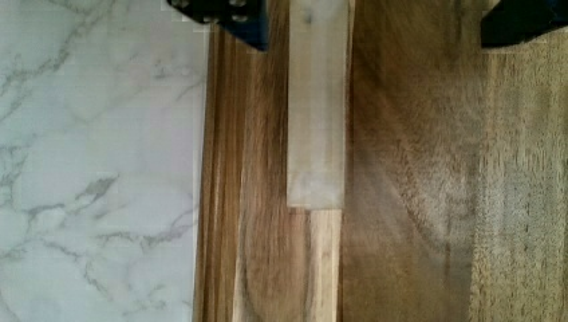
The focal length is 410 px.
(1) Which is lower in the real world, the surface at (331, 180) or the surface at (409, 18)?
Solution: surface at (409, 18)
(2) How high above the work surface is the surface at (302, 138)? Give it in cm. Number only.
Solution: 5
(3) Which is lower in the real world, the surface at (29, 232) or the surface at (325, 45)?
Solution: surface at (29, 232)
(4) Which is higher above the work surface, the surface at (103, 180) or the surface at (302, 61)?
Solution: surface at (302, 61)
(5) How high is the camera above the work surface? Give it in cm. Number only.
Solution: 26
